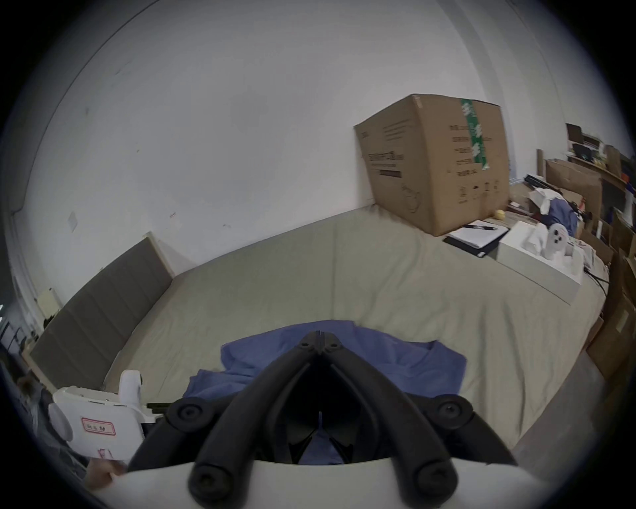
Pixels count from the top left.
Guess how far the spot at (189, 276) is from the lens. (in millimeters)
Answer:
~1002 mm.
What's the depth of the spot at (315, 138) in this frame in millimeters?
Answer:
~940 mm.
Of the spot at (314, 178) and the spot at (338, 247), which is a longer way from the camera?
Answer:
The spot at (314, 178).
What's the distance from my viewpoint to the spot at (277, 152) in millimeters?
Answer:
~945 mm.
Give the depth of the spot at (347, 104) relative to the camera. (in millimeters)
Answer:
~863 mm.
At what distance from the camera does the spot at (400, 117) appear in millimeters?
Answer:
~507 mm.
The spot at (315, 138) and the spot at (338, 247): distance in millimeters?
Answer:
~665 mm.
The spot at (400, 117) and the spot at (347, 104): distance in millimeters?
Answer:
~544 mm.
